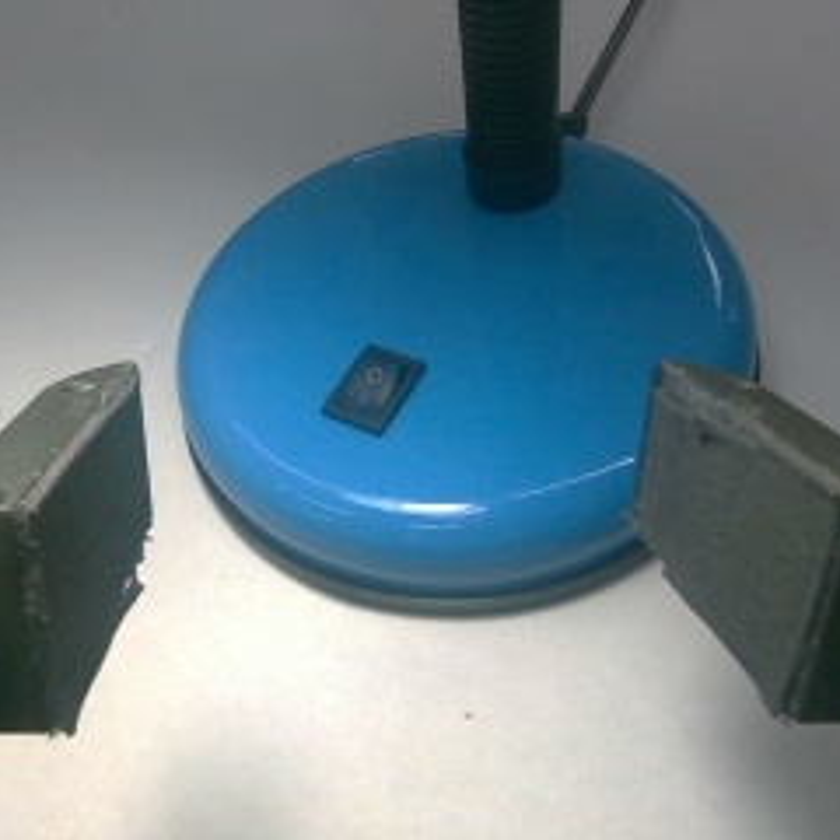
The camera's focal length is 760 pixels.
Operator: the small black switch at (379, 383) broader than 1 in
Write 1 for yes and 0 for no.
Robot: 0
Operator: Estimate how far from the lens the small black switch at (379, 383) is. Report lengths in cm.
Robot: 16.4 cm
